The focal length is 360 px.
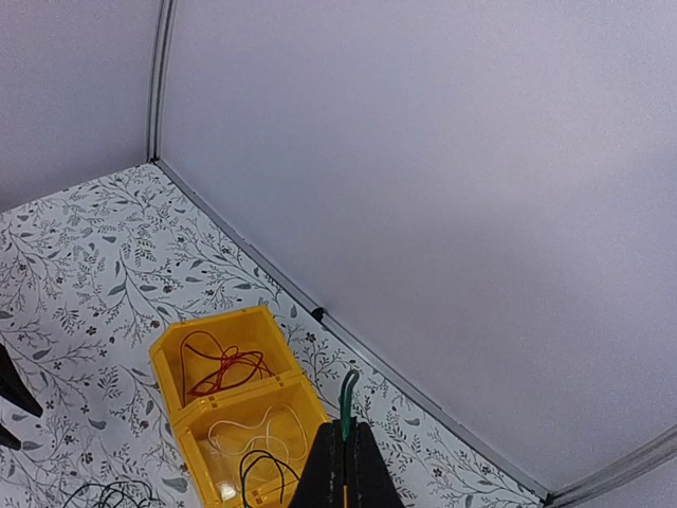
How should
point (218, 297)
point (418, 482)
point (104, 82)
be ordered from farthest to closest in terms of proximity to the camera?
point (104, 82) → point (218, 297) → point (418, 482)

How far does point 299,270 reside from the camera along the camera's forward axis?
653 mm

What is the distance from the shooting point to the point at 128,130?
75.7 centimetres

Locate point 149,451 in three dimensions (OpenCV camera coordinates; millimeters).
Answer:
(-240, 252, 364)

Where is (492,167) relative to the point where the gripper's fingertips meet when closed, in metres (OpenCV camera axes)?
(0.172, -0.148, 0.286)

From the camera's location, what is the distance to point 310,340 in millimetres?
579

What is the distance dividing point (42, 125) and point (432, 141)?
778mm

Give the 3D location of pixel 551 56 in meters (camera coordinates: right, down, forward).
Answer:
(0.218, -0.201, 0.290)

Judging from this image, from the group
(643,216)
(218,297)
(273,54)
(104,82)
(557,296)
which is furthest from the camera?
(104,82)

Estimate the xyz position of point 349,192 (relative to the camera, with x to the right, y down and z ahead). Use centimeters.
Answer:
(1.4, -8.6, 51.9)

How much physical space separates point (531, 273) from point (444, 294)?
0.128m

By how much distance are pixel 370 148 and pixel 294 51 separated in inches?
7.73

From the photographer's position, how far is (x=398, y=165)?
0.455 metres

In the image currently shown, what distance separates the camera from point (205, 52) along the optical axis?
0.602m

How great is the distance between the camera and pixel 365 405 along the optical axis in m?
0.516

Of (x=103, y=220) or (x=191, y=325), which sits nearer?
(x=191, y=325)

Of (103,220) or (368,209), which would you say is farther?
(103,220)

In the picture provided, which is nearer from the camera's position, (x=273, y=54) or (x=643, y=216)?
(x=643, y=216)

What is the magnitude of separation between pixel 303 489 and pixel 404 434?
503 mm

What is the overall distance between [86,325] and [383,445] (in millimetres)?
486

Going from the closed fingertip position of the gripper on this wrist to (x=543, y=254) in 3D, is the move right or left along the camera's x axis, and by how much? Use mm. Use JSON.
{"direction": "right", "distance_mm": 235}

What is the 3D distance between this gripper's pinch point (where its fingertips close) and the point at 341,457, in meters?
0.017

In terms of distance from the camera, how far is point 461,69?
1.169 feet

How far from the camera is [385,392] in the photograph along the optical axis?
0.546 meters

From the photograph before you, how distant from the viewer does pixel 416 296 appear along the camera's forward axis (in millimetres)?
514

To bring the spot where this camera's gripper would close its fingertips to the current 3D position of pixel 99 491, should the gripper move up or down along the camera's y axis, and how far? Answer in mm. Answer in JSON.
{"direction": "down", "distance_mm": 236}

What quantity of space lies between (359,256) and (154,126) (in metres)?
0.645
